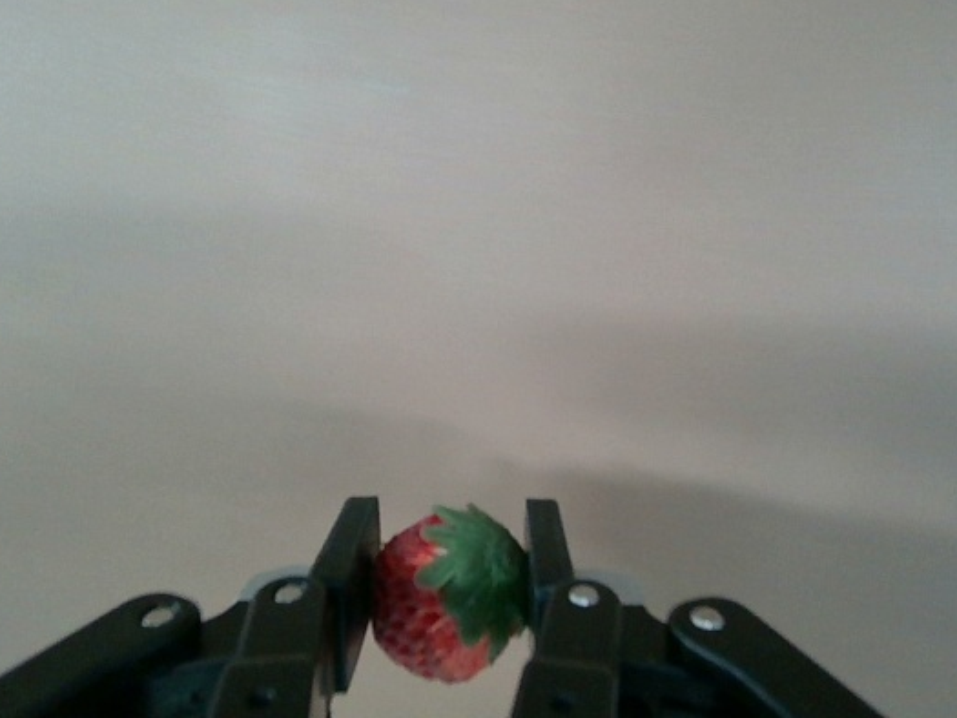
Q1. For the strawberry located at 451,591, is its width over 8cm?
(A) No
(B) Yes
A1. (A)

